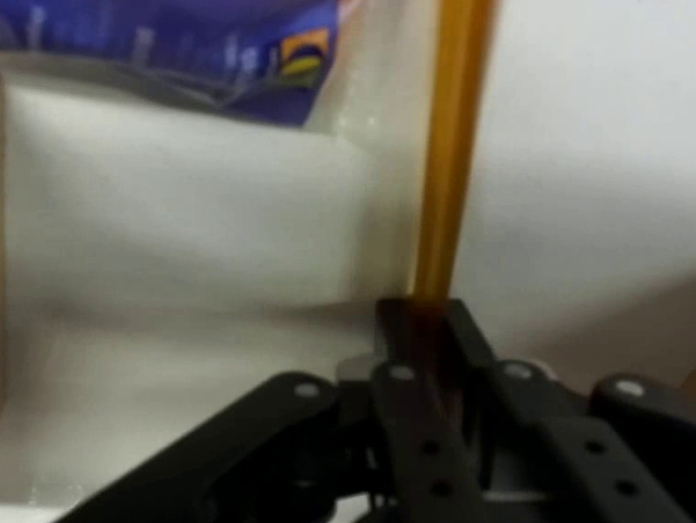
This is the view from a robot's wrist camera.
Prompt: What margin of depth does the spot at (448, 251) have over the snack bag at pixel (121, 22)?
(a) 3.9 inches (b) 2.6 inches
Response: (b)

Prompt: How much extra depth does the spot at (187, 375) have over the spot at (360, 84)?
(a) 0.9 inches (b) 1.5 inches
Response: (b)

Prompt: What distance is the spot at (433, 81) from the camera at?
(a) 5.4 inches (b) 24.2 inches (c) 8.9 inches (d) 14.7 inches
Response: (a)

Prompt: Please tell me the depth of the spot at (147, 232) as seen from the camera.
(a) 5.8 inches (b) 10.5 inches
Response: (a)

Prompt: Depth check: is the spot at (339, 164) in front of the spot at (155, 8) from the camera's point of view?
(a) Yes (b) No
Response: (b)

